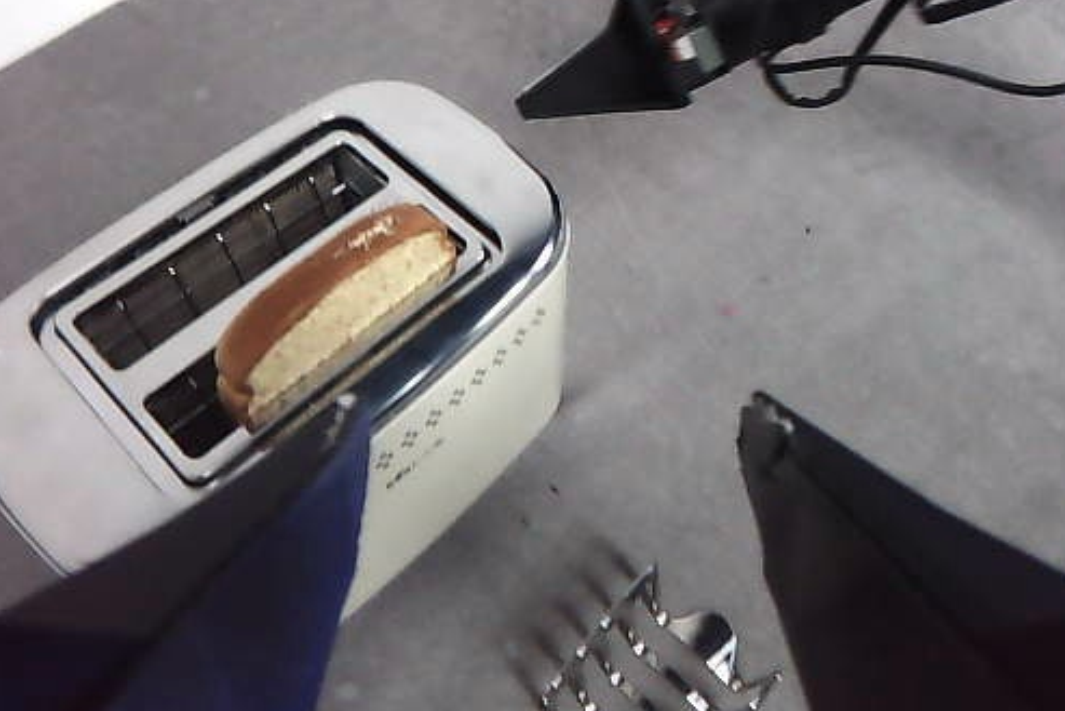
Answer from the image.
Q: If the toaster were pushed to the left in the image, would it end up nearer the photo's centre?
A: No
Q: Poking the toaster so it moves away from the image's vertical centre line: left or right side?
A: Right
